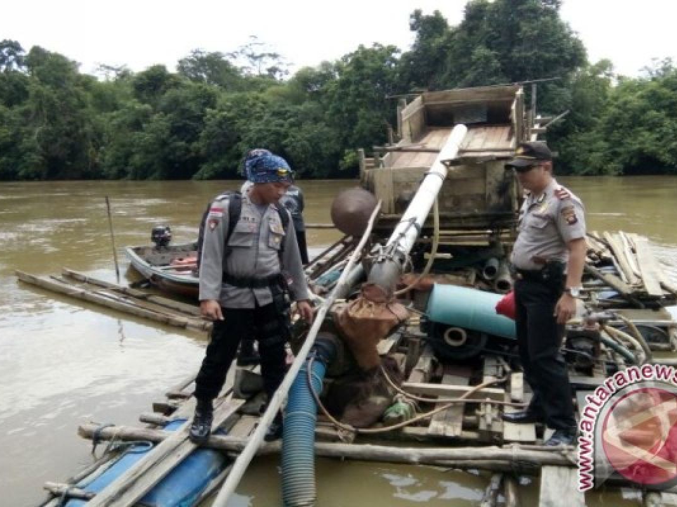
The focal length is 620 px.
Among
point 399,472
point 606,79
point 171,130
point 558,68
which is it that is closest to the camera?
point 399,472

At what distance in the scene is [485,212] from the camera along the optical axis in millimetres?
6674

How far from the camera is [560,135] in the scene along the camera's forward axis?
33209 mm

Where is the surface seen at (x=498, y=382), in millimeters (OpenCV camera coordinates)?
(1169, 944, 4502)

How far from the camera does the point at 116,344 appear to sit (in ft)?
24.7

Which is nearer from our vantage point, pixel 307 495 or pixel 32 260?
pixel 307 495

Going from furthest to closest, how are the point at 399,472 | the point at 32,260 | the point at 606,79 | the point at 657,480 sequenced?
the point at 606,79 > the point at 32,260 > the point at 399,472 > the point at 657,480

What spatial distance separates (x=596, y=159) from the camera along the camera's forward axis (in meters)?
31.1

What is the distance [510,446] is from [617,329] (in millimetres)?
2328

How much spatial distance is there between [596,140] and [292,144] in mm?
17815

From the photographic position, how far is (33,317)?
873cm

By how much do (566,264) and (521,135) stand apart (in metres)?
4.28

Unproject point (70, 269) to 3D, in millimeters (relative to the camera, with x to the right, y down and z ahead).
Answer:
(-5297, 320, 12258)

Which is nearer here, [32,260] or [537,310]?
[537,310]

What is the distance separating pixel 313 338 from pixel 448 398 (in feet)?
4.42

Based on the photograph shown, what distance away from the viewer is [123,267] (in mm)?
12539

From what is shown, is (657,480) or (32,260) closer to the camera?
(657,480)

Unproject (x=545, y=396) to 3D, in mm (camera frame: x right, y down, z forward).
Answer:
(1223, 844, 3628)

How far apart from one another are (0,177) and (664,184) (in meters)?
50.9

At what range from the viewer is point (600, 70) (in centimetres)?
3705

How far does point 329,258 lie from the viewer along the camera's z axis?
8572 millimetres

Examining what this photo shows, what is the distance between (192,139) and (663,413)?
46417 mm

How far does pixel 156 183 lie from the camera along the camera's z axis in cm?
4368
